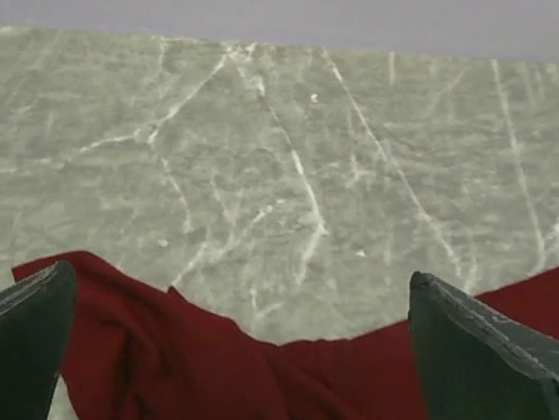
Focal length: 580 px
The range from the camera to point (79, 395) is 39.5 centimeters.
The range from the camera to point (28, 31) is 59.9 centimeters.
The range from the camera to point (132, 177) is 52.2 centimeters.
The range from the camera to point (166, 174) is 53.3 centimeters.
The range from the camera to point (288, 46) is 68.6 centimeters.
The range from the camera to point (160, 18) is 63.4 centimeters.
